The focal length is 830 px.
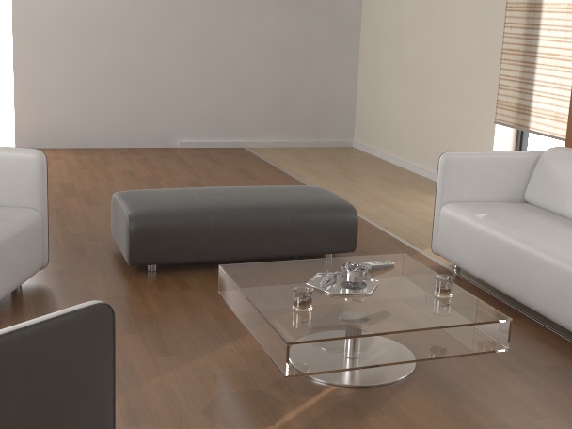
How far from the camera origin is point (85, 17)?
308 inches

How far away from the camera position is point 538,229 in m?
4.16

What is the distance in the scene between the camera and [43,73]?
7.83 m

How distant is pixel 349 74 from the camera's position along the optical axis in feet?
28.9

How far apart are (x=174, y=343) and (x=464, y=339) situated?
3.95 feet

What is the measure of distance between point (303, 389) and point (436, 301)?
0.62 metres

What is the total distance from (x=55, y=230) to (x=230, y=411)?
2.60 meters

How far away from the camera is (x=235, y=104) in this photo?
8475mm

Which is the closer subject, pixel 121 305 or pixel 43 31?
pixel 121 305

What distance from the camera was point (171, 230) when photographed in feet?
14.3

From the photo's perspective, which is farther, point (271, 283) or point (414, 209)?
point (414, 209)

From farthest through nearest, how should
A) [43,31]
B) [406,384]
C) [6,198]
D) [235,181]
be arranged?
[43,31], [235,181], [6,198], [406,384]

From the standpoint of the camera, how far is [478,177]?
4734mm

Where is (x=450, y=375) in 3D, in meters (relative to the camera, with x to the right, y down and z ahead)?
(0.66, 0.65, 3.31)

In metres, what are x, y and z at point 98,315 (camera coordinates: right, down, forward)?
(-0.46, 0.25, 2.09)

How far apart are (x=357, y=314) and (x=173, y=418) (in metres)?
0.75

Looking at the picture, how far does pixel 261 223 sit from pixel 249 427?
5.88 feet

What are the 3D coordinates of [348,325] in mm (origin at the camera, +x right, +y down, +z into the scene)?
(224, 398, 2981)

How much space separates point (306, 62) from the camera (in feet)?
28.3

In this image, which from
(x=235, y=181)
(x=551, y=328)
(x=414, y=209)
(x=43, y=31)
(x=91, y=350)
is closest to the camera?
(x=91, y=350)

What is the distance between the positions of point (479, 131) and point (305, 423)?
167 inches

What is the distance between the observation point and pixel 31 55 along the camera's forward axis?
7759 mm
